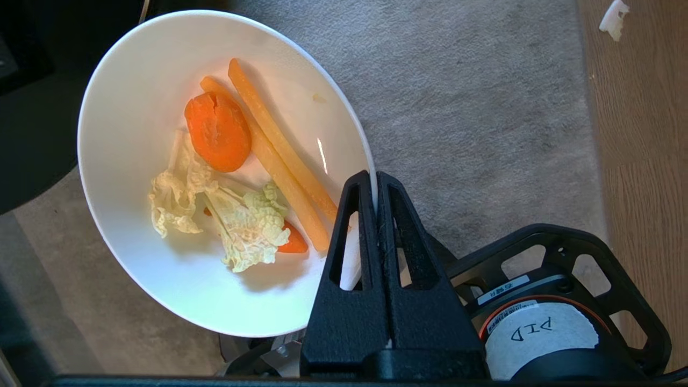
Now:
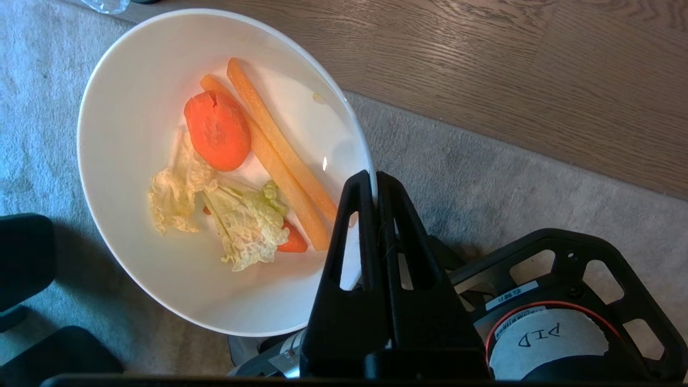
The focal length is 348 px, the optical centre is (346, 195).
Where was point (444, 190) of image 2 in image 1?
[503, 188]
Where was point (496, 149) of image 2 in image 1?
[568, 162]
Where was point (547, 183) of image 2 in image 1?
[602, 208]
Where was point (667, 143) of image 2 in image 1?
out of view
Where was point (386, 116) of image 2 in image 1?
[473, 97]
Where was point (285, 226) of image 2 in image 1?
moved
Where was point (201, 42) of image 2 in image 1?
moved
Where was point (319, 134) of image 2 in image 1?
moved
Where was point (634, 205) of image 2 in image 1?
[672, 249]
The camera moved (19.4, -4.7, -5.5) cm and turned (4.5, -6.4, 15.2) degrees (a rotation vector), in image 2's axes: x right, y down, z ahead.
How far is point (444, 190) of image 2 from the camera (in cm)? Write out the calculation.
Match in image 1: (503, 188)
Lens distortion: small
Without the rotation = (503, 188) rotated by (-4.5, 6.4, -15.2) degrees = (547, 167)
Disparity in x = 547 - 444 = 103 px
Pixels from centre = 547 - 346 = 201 px
Depth = (focal length · move right - pixels from centre · move ahead) / disparity = (348 · 19.4 - 201 · (-5.5)) / 103 = (6751.2 - (-1105.5)) / 103 = 7856.7 / 103 = 76.3 cm
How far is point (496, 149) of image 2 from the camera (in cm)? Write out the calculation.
Match in image 1: (568, 162)
Lens distortion: small
Without the rotation = (568, 162) rotated by (-4.5, 6.4, -15.2) degrees = (609, 121)
Disparity in x = 609 - 496 = 113 px
Pixels from centre = 609 - 346 = 263 px
Depth = (focal length · move right - pixels from centre · move ahead) / disparity = (348 · 19.4 - 263 · (-5.5)) / 113 = (6751.2 - (-1446.5)) / 113 = 8197.7 / 113 = 72.5 cm
